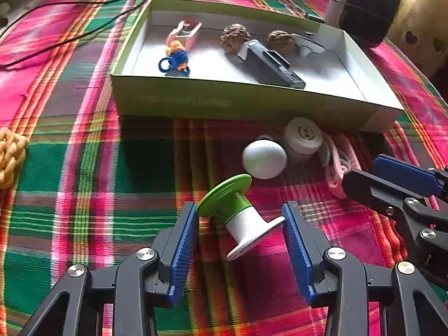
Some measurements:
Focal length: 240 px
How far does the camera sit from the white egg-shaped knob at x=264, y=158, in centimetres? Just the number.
13.7
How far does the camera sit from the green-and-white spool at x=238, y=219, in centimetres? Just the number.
10.7
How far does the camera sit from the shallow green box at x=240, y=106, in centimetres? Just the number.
16.3
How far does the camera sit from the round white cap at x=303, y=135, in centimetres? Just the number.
15.6
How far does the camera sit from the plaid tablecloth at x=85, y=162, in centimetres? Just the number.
12.9
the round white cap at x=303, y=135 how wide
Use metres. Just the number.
0.027
